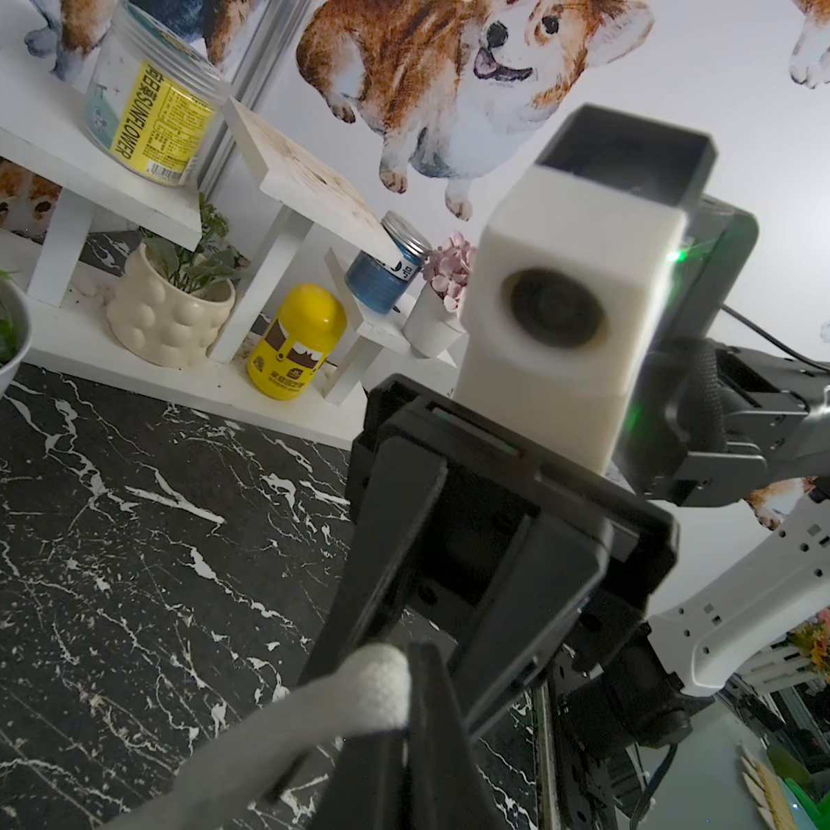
In real life, the yellow container at 306,330 is about 0.130 m long.
The real width of the yellow container at 306,330 is roughly 0.066 m.
The distance of the yellow container at 306,330 from the white flower pot at 434,330 is about 0.138 m.
